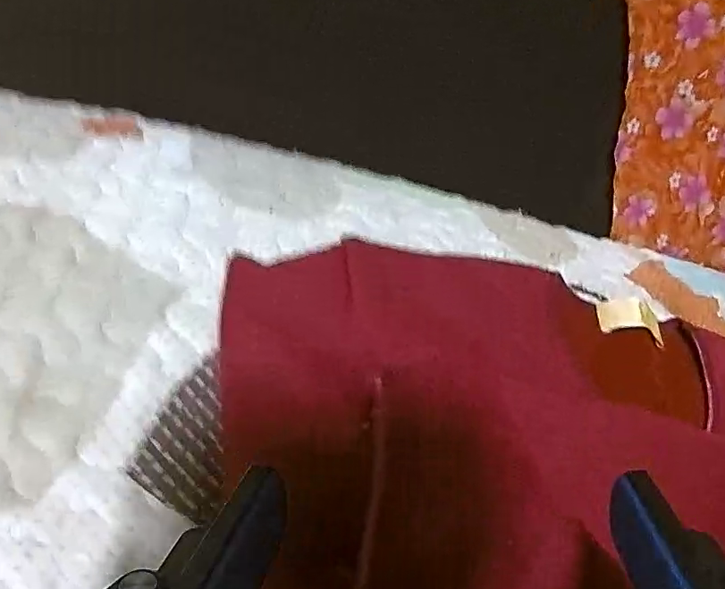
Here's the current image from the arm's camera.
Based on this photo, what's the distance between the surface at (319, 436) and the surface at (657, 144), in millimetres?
341 mm
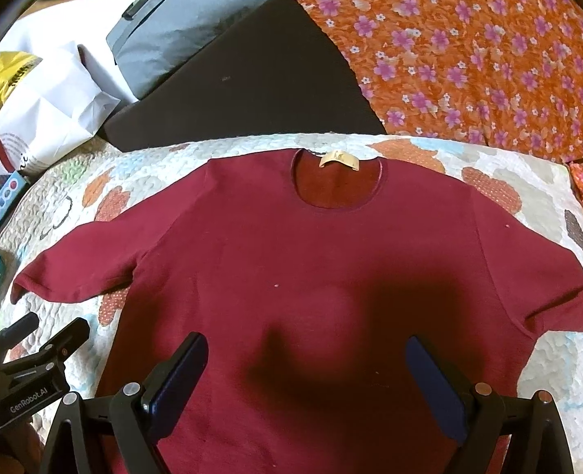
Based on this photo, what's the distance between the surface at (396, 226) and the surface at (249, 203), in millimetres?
147 mm
